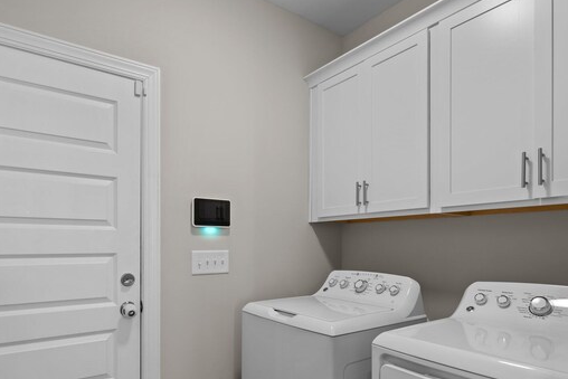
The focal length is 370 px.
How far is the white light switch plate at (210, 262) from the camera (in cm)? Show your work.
Opposite edges: (191, 262), (229, 262)
True span ≈ 20.4 cm
Span in the image = 229 − 191 = 38 px
Distance = focal length × true span ÷ span in the image = 370 × 20.4 ÷ 38 = 198.6 cm
